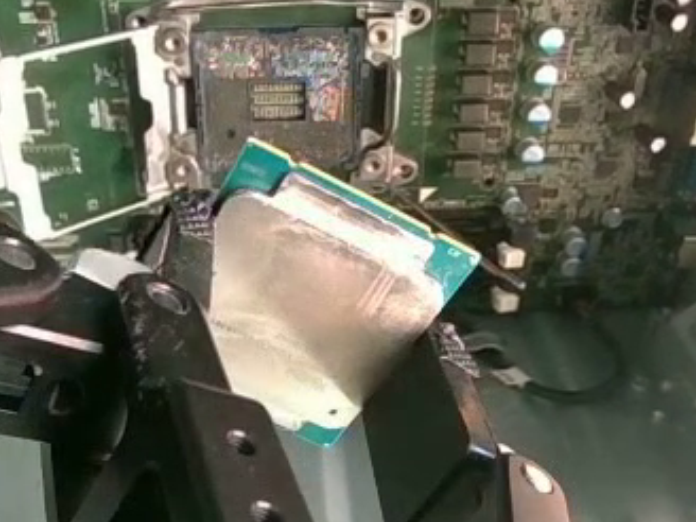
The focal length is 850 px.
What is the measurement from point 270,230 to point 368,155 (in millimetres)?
180

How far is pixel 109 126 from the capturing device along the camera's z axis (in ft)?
1.008

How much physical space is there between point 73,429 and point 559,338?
10.56 inches

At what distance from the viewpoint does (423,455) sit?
5.27 inches

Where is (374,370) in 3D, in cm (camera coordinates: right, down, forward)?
(0.5, 2.0, 15.4)

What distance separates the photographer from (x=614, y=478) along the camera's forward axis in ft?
0.917

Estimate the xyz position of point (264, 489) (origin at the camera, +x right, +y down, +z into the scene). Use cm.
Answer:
(-0.8, 2.2, 8.0)

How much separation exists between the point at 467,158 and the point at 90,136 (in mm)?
139

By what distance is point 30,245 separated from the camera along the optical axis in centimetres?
10.4

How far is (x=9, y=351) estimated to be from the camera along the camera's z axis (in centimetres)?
9.6

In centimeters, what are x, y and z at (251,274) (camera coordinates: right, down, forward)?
(-1.6, 0.2, 14.3)

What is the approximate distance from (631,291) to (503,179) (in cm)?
7.7

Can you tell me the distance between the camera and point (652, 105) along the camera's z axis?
320mm

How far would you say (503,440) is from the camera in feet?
0.978

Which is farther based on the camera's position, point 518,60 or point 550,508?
point 518,60

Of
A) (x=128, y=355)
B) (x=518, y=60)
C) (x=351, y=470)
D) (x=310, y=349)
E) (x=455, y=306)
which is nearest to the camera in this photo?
(x=128, y=355)

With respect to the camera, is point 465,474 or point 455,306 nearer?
point 465,474

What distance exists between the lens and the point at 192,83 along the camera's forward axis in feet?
0.981

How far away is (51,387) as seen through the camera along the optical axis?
0.335 ft

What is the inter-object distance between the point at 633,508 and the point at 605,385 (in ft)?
0.195

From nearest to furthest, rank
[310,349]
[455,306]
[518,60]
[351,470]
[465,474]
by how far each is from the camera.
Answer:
[465,474] → [310,349] → [351,470] → [518,60] → [455,306]

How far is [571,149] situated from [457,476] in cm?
22.4

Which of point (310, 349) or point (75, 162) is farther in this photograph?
point (75, 162)
